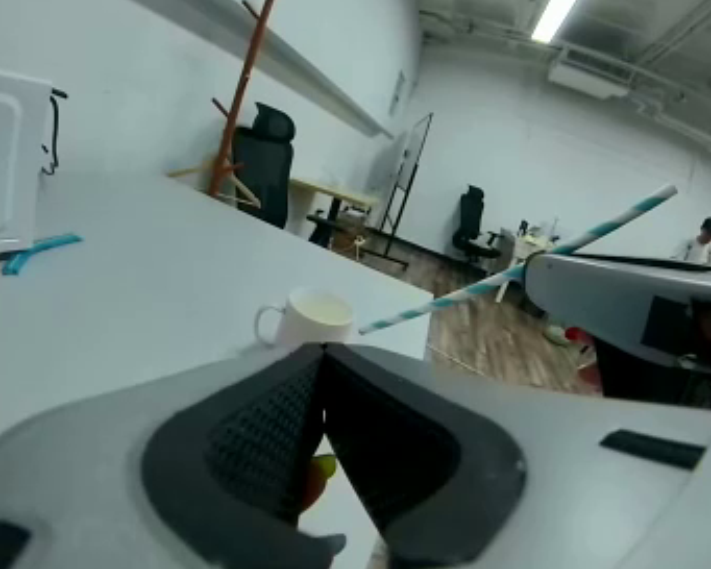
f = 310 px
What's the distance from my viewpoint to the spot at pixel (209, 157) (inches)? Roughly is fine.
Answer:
51 in
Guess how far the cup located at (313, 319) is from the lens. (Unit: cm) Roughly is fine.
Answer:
34 cm
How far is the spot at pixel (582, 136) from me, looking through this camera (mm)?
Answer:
3388 mm
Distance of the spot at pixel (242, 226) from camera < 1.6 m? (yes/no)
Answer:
Yes
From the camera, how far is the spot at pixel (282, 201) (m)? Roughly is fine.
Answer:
1.64 m
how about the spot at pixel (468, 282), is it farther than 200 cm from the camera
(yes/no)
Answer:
Yes
